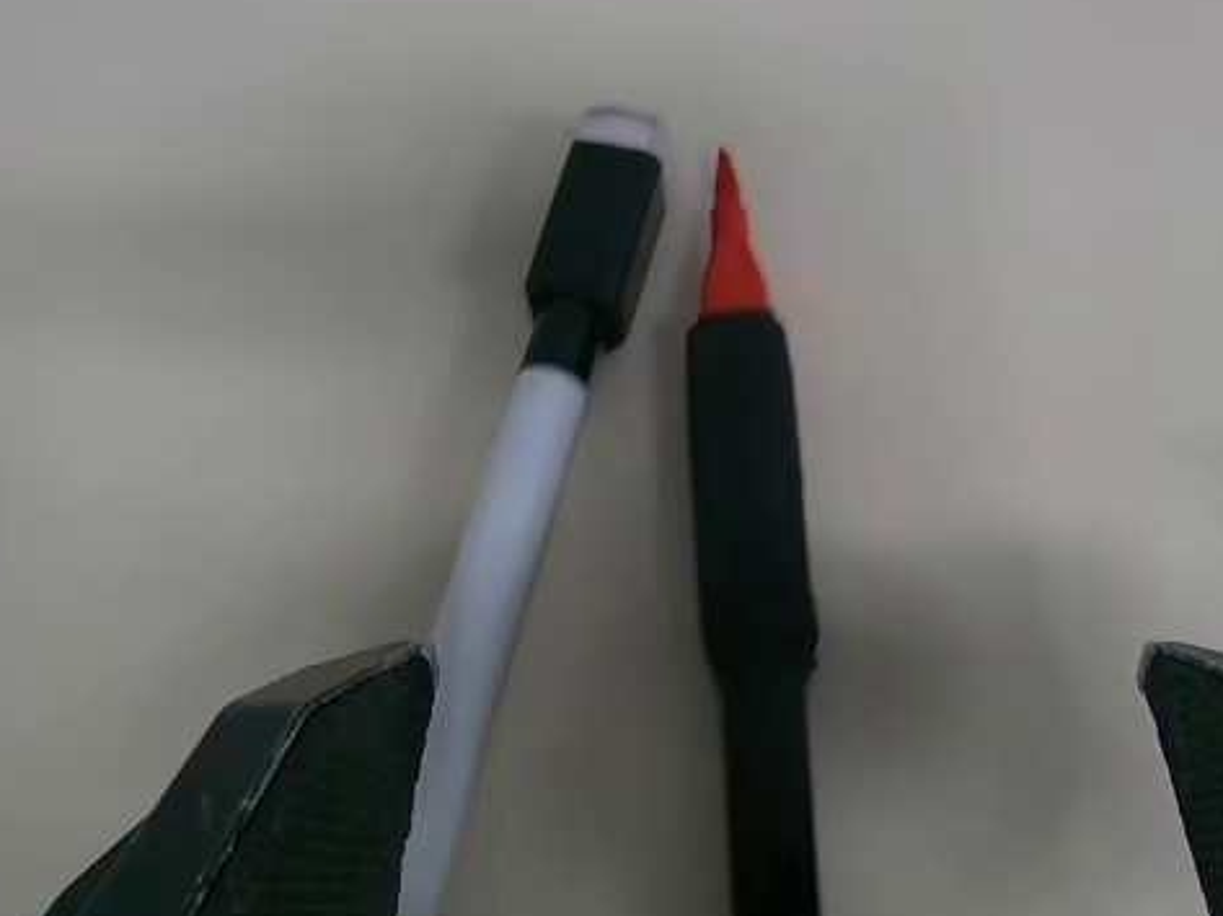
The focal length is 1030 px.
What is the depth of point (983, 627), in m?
0.121
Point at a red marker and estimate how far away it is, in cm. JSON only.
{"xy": [740, 389], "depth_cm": 12.7}
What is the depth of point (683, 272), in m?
0.137
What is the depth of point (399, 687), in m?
0.094
